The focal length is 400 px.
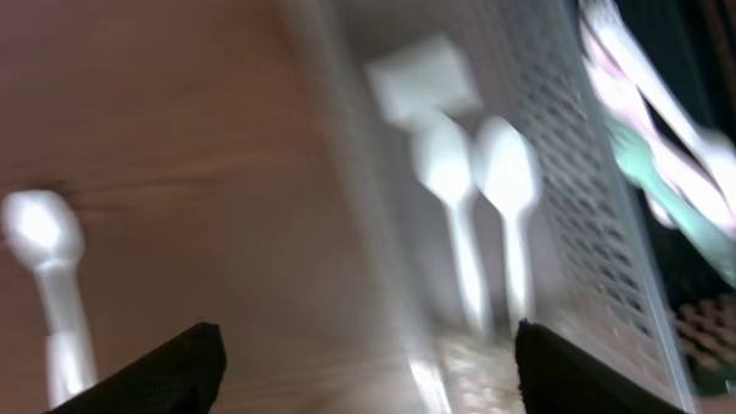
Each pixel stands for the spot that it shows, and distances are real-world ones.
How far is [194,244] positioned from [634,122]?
326mm

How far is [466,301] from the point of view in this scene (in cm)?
29.3

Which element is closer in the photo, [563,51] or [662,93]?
[563,51]

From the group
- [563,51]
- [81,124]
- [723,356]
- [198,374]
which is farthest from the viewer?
[81,124]

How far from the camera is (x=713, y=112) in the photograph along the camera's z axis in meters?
0.26

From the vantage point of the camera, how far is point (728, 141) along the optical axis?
0.833 feet

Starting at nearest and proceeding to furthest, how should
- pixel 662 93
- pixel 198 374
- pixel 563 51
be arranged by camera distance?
1. pixel 198 374
2. pixel 563 51
3. pixel 662 93

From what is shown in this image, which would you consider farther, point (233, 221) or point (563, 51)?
point (233, 221)

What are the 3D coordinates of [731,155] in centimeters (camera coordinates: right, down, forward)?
(23.4, -3.3, 25.4)

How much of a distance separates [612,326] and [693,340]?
5.2 cm

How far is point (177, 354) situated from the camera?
7.6 centimetres

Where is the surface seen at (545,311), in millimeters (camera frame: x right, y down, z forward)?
(129, 76, 289)

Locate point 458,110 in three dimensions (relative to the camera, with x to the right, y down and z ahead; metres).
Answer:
(0.065, -0.069, 0.283)

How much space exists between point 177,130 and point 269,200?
90 millimetres

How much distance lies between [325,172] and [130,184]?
0.16 metres

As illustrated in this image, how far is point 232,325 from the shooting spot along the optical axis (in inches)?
12.20

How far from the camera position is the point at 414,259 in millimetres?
295

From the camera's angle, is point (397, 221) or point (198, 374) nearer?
point (198, 374)

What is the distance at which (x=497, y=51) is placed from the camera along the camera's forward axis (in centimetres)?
27.8

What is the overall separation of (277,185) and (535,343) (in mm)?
243

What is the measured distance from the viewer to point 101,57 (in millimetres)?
304

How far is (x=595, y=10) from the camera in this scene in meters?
0.26

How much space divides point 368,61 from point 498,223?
151 millimetres
